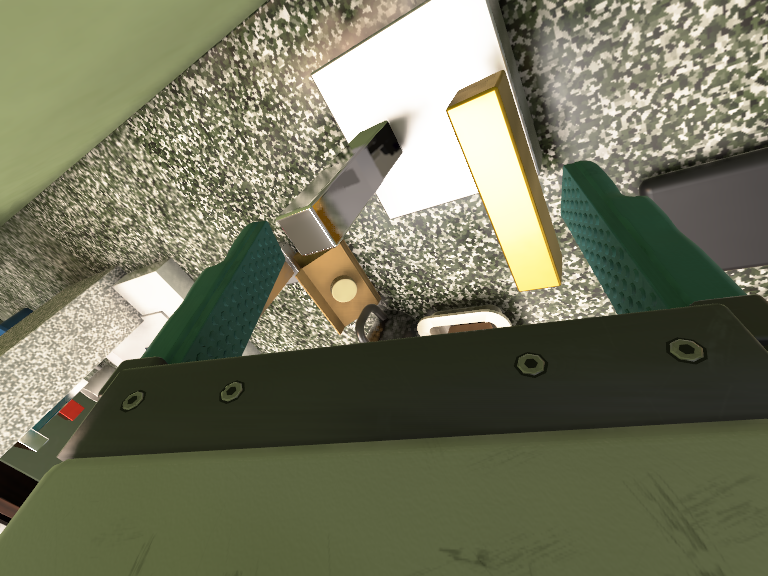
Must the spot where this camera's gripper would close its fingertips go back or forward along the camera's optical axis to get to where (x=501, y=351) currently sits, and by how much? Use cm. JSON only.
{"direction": "back", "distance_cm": 8.9}

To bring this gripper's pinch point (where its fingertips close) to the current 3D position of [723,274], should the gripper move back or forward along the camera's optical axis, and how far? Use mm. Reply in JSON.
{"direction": "back", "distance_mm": 71}

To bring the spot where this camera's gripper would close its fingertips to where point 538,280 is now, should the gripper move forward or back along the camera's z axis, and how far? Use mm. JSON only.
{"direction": "forward", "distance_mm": 120}

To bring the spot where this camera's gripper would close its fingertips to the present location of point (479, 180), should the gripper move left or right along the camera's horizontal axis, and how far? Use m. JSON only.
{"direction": "right", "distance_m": 0.049}

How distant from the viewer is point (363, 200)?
0.856 feet

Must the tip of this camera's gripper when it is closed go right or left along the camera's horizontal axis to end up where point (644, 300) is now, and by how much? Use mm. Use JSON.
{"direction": "right", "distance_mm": 49}

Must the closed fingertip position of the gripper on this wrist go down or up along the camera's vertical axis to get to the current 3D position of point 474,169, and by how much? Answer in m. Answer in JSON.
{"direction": "up", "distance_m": 0.044}

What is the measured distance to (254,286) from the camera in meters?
0.14

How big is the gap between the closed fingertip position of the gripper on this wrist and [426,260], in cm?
29.0

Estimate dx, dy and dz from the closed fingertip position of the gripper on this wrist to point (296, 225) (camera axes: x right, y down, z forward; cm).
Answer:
(-6.1, -1.0, 7.9)

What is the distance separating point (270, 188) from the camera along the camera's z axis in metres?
0.44

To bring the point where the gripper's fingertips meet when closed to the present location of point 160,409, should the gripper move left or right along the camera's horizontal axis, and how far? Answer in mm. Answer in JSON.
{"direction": "left", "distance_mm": 49}

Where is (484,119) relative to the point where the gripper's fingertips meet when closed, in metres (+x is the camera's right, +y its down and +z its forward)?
(0.046, -0.065, 0.062)

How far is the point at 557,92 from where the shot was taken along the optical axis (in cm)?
28.7

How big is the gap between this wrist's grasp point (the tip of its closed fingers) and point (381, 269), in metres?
0.32

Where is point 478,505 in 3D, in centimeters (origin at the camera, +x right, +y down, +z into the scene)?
(1.1, 2.5, 4.4)

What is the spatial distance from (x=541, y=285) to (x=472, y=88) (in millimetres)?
137

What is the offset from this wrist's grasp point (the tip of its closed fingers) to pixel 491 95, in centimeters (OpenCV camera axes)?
(4.7, -7.3, 5.3)

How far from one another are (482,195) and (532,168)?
37 millimetres
